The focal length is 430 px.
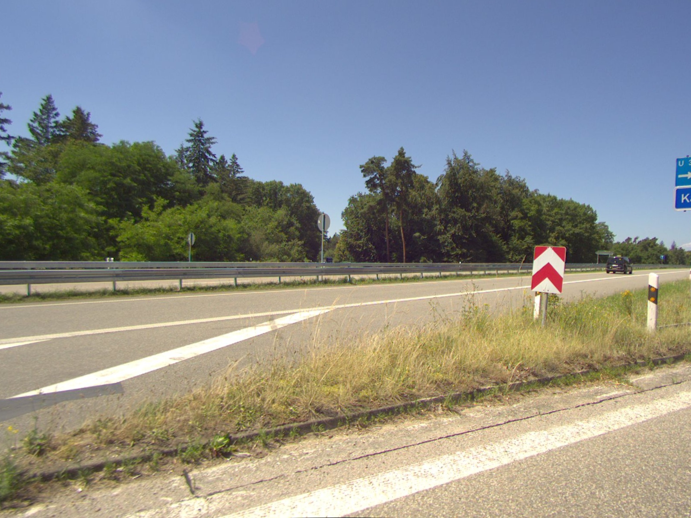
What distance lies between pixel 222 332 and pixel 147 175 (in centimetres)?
5034

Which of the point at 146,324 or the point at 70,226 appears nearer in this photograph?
the point at 146,324

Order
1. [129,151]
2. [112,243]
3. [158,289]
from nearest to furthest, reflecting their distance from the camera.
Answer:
1. [158,289]
2. [112,243]
3. [129,151]

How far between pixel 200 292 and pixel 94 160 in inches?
1529

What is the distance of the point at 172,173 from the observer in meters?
49.6

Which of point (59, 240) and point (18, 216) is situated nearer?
point (18, 216)

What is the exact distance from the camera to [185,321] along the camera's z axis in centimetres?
752

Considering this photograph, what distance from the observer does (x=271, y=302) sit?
1031 cm

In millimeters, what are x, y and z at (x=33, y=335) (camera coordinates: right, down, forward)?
(-4537, 1062, 6167)

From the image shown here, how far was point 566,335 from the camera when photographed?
18.6 ft

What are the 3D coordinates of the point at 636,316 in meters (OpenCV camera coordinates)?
(4.87, 0.92, 7.10)

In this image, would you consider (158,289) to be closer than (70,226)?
Yes

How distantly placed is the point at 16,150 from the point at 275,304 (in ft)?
186

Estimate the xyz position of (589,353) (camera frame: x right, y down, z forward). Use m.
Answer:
(3.37, 1.26, 5.86)

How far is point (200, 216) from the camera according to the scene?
47143mm

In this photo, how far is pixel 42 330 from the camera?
6.53 meters

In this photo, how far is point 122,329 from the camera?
21.9 ft

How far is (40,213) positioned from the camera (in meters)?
31.6

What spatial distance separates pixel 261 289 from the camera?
12.9 meters

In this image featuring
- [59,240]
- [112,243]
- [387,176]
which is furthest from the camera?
[387,176]

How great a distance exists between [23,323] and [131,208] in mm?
42521

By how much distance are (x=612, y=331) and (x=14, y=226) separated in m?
35.6

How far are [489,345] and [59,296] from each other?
977 centimetres
